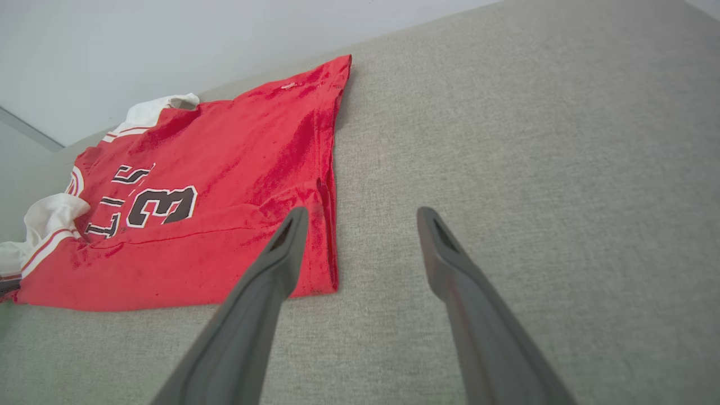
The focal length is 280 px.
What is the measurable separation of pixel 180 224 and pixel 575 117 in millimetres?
327

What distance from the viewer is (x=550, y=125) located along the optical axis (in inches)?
7.66

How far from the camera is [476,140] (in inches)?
8.04

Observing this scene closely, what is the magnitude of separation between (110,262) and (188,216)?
0.273 ft

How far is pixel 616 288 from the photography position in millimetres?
135

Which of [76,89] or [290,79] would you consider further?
[76,89]

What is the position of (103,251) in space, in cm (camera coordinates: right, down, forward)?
(-23.7, 4.9, 24.7)

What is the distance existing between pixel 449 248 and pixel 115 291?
28.0cm

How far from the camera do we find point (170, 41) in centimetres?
55.5

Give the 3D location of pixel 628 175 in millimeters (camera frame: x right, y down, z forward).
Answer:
(164, -14, 161)

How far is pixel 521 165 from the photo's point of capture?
0.183 m

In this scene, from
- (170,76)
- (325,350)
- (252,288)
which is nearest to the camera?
(252,288)

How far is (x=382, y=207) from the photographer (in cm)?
19.5

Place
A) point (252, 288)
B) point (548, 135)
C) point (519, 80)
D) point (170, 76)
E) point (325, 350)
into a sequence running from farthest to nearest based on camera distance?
point (170, 76)
point (519, 80)
point (548, 135)
point (325, 350)
point (252, 288)

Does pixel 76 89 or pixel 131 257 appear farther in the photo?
pixel 76 89

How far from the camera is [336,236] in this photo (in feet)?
0.635

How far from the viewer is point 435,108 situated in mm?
235

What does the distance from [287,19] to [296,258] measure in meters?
0.573

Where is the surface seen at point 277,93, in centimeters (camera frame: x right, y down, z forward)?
(-9.4, -12.2, 31.5)

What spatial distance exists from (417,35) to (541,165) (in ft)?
0.741

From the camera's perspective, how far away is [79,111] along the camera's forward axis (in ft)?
2.365

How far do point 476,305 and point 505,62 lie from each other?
257mm

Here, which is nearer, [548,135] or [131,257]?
[548,135]
